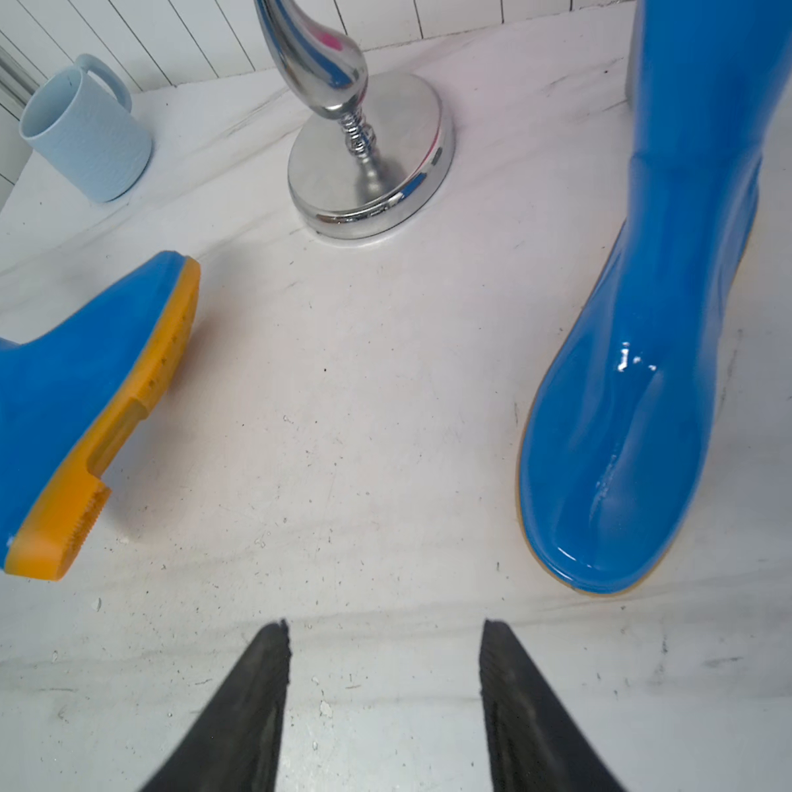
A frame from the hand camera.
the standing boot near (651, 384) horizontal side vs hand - Right
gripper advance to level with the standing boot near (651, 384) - 12 centimeters
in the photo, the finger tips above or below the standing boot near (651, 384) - Below
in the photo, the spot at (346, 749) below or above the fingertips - Below
